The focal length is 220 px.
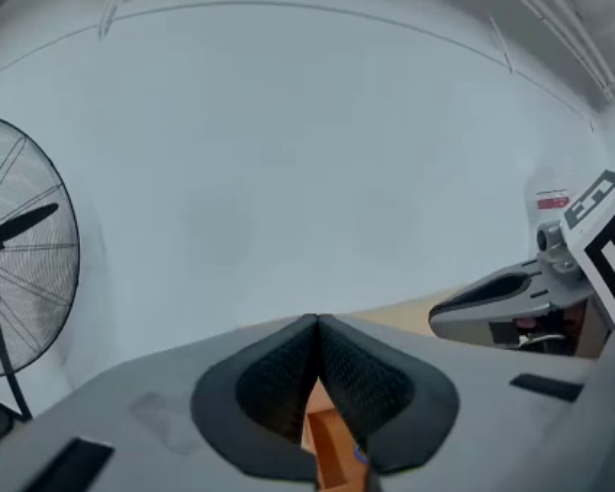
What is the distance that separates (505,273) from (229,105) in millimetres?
834

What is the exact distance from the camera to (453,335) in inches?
5.98

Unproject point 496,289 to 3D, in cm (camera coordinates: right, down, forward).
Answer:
(16.9, 4.6, 16.3)

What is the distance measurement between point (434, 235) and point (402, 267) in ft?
0.651

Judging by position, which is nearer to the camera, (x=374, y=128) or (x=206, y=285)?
(x=206, y=285)

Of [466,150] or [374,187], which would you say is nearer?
[374,187]

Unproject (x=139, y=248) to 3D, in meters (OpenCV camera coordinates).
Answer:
(-0.540, 0.026, 0.618)

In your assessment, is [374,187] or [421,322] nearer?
[421,322]

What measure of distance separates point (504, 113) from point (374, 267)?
1.284 meters

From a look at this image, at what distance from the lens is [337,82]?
27.71 inches

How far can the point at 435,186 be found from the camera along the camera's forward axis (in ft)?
2.651

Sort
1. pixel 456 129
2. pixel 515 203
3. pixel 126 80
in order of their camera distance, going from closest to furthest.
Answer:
pixel 126 80 → pixel 456 129 → pixel 515 203

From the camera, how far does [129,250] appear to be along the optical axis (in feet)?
2.005

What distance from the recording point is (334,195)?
0.727 meters

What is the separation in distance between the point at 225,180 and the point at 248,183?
76 mm

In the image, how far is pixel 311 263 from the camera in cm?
72.5

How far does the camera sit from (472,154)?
84.7 centimetres

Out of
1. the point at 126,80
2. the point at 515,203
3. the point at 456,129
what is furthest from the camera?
the point at 515,203

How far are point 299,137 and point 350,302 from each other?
602mm

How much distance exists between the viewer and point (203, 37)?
0.588 meters

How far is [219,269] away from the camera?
672 mm

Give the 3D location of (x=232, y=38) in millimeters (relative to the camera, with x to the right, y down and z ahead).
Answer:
(-308, -810, 611)

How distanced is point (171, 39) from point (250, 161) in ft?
2.162
